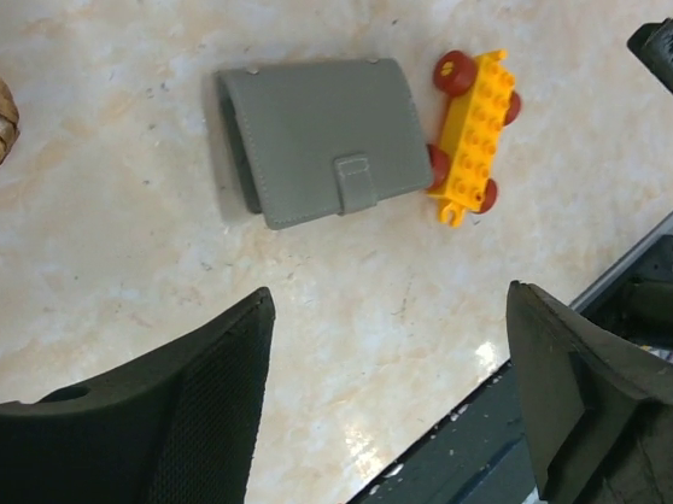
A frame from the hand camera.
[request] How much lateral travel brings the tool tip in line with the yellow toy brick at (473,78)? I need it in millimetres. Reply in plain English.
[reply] The lateral offset of the yellow toy brick at (473,78) from the gripper fingertips is 47 millimeters to the right.
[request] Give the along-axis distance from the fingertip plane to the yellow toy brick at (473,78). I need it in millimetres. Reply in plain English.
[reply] The approach-axis offset between the TCP and the yellow toy brick at (473,78) is 202 millimeters.
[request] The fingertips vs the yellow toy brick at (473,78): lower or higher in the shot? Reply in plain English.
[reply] The fingertips are lower in the shot.
